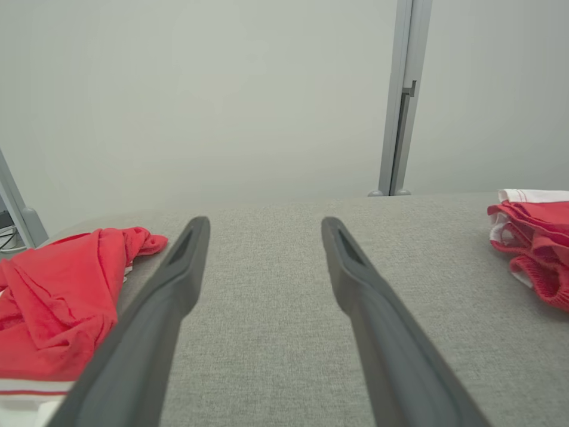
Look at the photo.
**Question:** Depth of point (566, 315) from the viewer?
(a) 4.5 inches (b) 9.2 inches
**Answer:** (b)

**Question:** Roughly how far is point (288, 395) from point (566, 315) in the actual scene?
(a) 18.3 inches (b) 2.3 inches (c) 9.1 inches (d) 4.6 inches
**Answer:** (c)

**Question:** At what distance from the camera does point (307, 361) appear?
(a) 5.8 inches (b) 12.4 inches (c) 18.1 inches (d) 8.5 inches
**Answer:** (d)

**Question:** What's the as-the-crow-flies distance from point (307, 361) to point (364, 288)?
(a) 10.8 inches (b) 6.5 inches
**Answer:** (b)

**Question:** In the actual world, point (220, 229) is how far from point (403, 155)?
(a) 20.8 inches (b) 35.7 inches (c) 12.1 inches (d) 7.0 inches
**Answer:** (a)

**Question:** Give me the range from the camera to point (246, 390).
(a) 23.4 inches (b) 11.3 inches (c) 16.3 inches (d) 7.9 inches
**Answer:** (d)

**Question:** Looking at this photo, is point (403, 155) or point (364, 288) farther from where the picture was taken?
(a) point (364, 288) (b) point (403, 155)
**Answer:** (b)

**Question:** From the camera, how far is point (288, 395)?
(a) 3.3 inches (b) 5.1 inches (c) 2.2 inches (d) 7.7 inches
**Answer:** (d)

